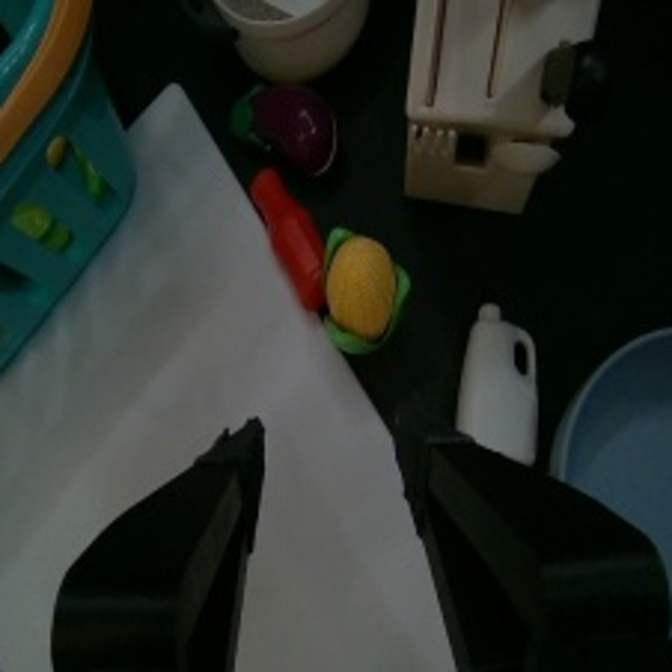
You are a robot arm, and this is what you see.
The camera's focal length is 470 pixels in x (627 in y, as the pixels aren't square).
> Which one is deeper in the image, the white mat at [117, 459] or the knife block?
The white mat
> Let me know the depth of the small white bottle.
22.3 cm
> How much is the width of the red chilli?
2.5 cm
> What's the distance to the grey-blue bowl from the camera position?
23.4 cm
